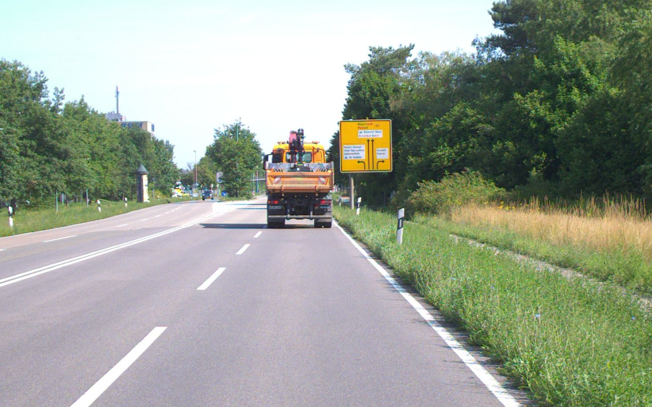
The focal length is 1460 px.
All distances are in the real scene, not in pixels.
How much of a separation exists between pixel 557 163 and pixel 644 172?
9.37 m

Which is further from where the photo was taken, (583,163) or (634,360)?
(583,163)

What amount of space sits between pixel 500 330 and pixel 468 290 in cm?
438

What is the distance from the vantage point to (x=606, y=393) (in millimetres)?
8933

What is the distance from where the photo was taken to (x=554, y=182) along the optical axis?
68.6 meters

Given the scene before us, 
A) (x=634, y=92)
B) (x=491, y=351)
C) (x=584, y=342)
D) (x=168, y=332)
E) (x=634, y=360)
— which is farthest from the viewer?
(x=634, y=92)

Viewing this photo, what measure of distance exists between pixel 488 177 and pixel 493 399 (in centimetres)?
6308

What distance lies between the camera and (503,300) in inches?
565

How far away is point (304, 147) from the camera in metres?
59.4

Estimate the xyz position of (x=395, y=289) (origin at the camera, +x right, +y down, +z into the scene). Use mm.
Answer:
(1019, 1253, 21381)

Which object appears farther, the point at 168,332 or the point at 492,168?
the point at 492,168

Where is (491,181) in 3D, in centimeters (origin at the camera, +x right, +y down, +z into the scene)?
(829, -108, 7340)

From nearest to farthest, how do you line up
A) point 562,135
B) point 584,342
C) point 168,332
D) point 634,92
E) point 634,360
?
1. point 634,360
2. point 584,342
3. point 168,332
4. point 634,92
5. point 562,135

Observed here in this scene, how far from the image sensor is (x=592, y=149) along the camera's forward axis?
6562cm

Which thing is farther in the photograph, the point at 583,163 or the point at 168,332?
the point at 583,163

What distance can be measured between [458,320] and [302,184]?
37784 mm

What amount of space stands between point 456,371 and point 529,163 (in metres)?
63.5

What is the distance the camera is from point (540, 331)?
12199 millimetres

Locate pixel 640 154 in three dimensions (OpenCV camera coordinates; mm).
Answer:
(13645, -2117, 63557)

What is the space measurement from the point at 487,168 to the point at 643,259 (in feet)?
165

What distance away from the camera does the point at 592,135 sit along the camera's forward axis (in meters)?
66.8

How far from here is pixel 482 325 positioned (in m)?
14.9

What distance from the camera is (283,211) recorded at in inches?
2174
